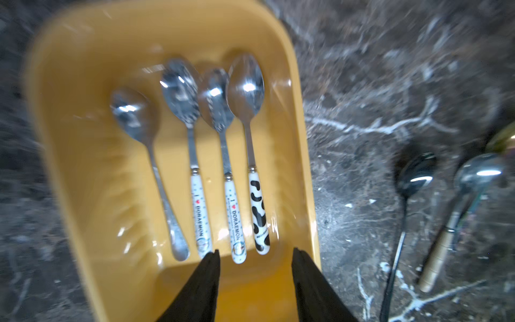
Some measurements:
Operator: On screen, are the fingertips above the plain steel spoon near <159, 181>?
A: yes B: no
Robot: B
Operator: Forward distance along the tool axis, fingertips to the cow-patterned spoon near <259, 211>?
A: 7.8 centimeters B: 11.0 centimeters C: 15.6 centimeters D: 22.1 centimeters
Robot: A
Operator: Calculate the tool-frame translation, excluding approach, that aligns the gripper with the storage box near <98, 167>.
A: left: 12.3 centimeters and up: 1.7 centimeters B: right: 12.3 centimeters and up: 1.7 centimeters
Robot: A
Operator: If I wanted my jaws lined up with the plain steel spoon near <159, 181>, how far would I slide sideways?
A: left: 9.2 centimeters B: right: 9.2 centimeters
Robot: A
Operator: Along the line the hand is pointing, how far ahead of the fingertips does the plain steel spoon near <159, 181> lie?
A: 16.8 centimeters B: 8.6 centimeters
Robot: B
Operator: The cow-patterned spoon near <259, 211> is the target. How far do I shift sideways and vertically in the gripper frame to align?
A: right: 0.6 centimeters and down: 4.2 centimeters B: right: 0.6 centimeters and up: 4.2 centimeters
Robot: A
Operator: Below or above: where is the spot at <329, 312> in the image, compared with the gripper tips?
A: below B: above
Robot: A
